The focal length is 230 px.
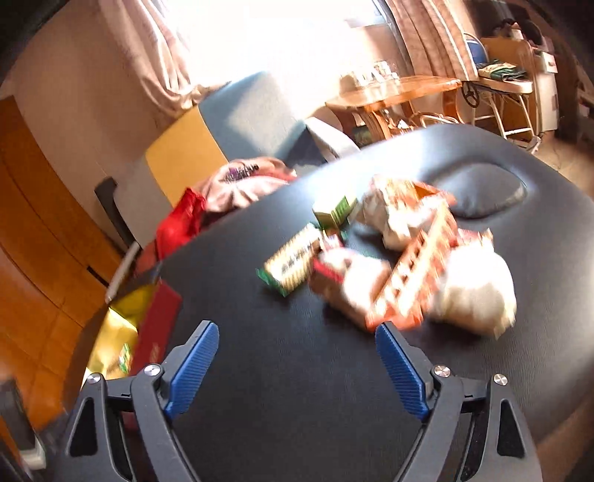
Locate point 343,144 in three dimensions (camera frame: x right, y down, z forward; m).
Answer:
(0.128, -0.313, 0.550)

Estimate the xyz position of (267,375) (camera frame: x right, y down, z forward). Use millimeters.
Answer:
(-29, 117, 210)

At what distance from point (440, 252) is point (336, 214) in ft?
0.547

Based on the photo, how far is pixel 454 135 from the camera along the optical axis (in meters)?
0.336

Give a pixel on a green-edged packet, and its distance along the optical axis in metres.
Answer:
[291,265], 0.278 metres

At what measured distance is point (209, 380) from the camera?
9.22 inches

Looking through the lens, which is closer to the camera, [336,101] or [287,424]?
[287,424]

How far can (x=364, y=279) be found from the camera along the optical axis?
0.635ft

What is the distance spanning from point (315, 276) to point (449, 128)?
47.1 cm

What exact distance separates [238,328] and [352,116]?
4.020 feet

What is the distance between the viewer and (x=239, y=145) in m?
0.890

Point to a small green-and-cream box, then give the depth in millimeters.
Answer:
(336,211), 304 millimeters

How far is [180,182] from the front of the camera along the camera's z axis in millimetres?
958

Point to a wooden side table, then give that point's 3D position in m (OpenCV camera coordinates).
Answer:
(394, 93), at (0.368, -0.628, 0.630)

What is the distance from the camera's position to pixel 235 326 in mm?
277

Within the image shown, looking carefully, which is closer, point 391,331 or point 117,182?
point 391,331

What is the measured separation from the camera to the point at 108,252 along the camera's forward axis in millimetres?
1323

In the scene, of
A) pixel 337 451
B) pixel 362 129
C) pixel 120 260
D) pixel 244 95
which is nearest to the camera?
pixel 337 451

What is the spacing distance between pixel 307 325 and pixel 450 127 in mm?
515

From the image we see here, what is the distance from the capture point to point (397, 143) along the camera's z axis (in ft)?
1.330
